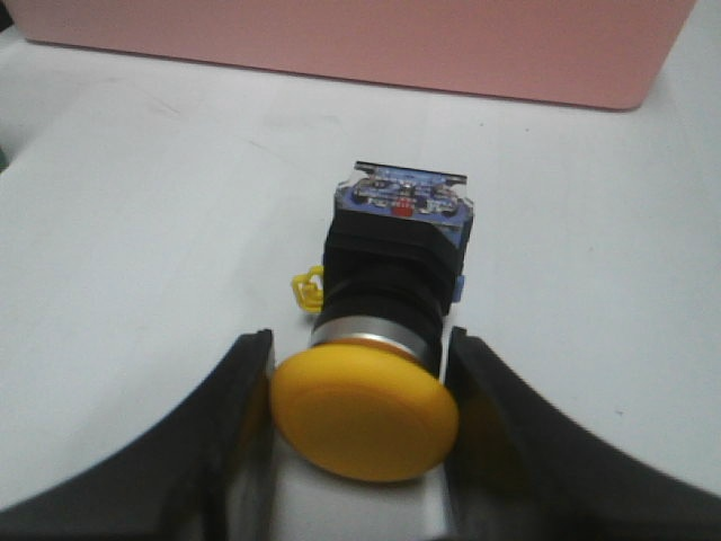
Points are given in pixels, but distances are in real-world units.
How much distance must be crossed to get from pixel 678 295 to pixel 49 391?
7.02 inches

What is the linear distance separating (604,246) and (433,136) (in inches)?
3.16

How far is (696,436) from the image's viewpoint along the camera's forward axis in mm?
136

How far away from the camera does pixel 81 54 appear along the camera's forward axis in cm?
27.5

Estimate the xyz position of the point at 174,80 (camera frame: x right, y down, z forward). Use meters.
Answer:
(-0.087, -0.077, 0.258)

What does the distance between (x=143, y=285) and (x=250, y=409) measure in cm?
8.6

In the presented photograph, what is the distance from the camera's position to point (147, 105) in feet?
0.793

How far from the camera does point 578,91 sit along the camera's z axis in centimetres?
23.4

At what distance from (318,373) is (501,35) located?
6.88 inches

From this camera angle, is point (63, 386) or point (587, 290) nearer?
point (63, 386)

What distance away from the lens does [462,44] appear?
0.758 ft

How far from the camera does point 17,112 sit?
9.30 inches

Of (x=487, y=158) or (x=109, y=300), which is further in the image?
(x=487, y=158)

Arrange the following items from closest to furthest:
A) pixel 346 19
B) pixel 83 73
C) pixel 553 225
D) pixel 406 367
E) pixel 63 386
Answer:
pixel 406 367 < pixel 63 386 < pixel 553 225 < pixel 346 19 < pixel 83 73

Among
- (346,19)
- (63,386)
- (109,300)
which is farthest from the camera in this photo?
(346,19)

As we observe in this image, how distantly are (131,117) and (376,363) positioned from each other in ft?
0.600

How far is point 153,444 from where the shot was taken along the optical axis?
0.076 meters

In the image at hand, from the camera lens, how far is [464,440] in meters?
0.105

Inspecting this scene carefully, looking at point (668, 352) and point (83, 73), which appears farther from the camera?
point (83, 73)

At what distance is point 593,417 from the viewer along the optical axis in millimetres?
139

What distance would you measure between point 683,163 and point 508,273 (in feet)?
0.323

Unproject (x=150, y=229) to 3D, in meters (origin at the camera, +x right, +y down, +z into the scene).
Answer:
(-0.070, -0.005, 0.185)

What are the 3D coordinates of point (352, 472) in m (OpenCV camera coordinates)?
(-0.002, 0.047, 0.116)
